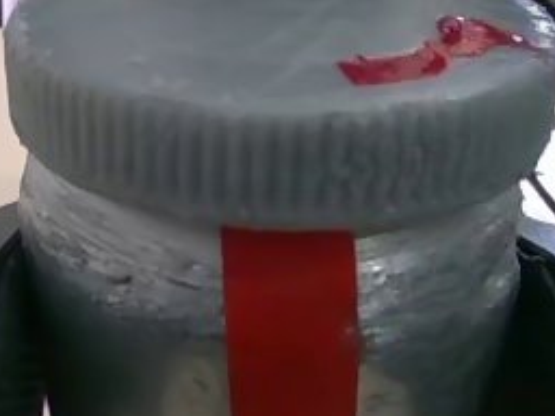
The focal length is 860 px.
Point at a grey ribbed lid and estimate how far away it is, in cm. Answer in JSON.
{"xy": [181, 87], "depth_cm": 6.2}
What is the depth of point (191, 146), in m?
0.06
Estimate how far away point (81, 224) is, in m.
0.07
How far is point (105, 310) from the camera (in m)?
0.07
